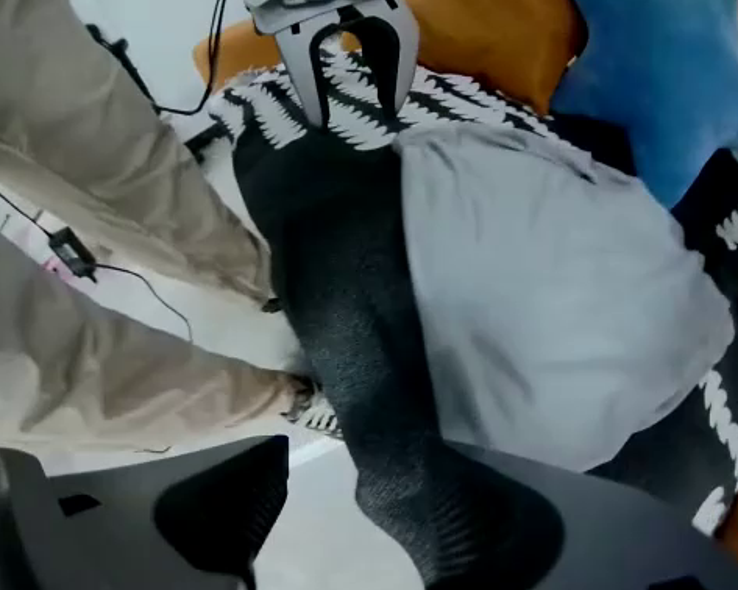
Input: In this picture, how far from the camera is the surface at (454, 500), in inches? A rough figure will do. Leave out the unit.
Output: 2
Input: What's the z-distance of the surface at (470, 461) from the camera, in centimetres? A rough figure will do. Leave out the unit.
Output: 6
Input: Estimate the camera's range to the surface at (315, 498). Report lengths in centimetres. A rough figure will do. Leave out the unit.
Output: 48
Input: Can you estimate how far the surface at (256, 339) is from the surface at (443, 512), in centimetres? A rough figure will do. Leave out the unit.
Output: 66
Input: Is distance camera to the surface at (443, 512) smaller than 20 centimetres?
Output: Yes
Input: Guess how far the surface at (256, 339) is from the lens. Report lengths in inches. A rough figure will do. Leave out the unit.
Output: 24
